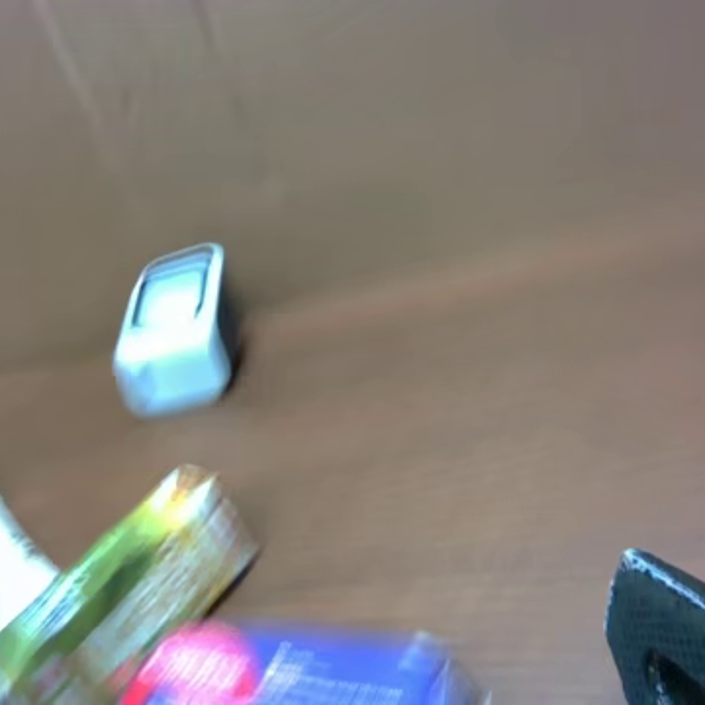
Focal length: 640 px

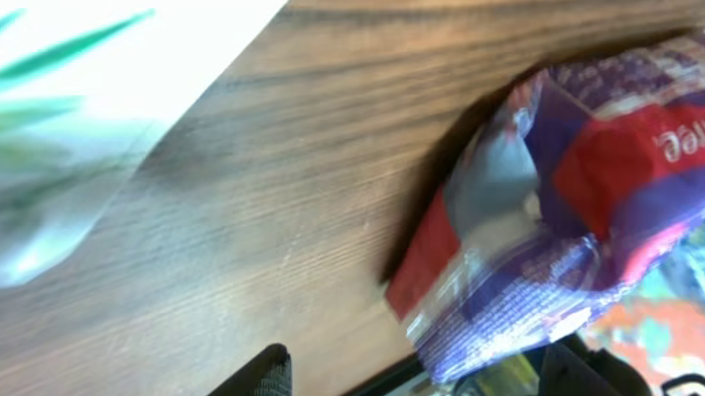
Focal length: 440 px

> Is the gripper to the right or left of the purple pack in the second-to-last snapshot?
right
